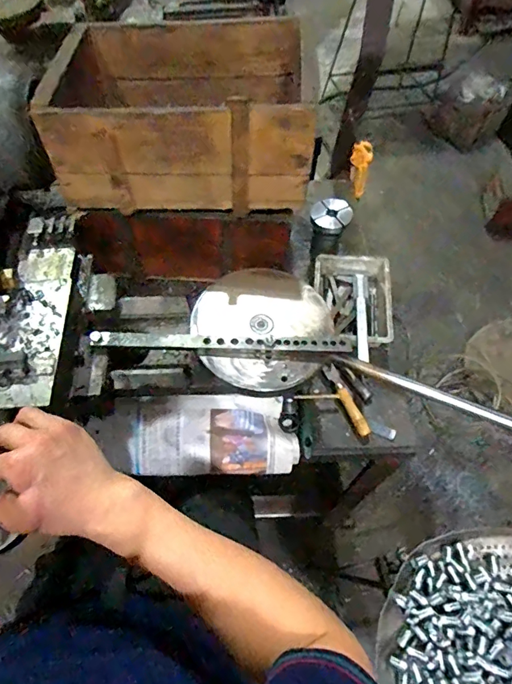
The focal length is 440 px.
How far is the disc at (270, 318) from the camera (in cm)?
59.3
